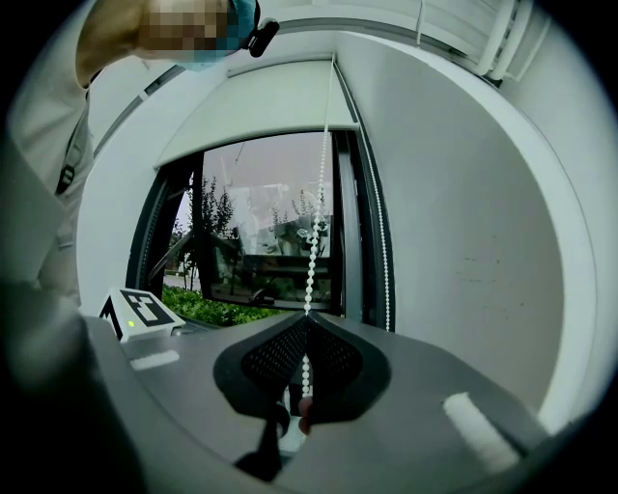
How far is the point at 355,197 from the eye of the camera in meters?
0.319

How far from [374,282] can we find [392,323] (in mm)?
78

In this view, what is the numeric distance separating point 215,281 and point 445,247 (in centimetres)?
81.1

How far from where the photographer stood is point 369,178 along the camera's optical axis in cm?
28.3

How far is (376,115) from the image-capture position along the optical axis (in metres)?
0.254

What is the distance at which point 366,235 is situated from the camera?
28.5cm

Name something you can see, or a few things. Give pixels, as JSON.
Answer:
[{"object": "pale grey fabric roller blind", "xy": [260, 107]}]

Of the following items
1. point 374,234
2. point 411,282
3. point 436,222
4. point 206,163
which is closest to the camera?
point 436,222

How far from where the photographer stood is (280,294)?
2.108ft

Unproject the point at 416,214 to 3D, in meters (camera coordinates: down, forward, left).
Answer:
(-0.040, 0.171, -0.146)

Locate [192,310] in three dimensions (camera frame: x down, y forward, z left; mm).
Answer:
(388, 673, 680)

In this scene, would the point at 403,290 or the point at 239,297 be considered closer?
the point at 403,290

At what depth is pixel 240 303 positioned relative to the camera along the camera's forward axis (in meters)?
0.626

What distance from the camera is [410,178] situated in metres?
0.177

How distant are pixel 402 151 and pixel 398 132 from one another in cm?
3.8

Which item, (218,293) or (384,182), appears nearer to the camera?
(384,182)

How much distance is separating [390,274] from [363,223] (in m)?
0.125

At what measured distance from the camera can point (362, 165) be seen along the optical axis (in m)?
0.295
